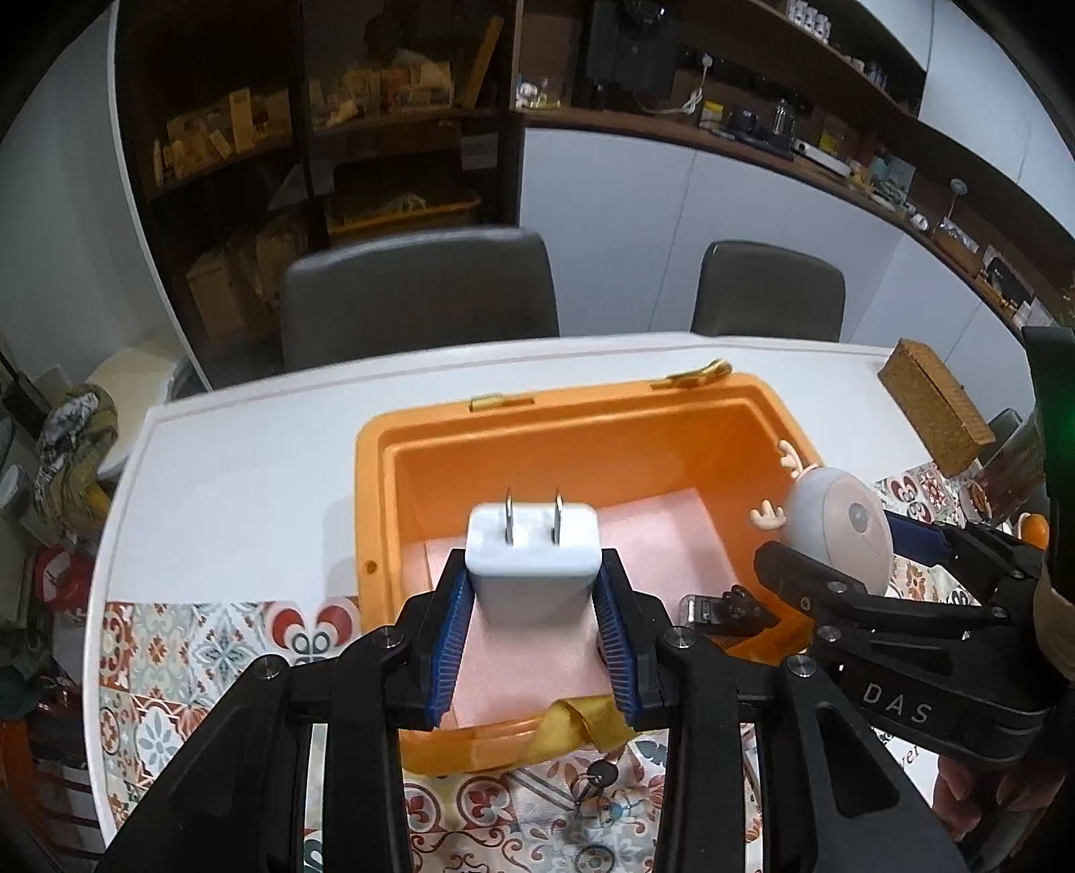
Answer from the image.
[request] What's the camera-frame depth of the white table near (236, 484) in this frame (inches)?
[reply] 14.2 in.
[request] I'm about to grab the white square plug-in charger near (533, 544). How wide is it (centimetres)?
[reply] I'd estimate 3.5 cm.
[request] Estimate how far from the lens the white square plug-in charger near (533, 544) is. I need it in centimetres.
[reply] Roughly 10.4 cm.
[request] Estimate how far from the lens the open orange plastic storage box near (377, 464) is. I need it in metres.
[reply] I'd estimate 0.217 m.
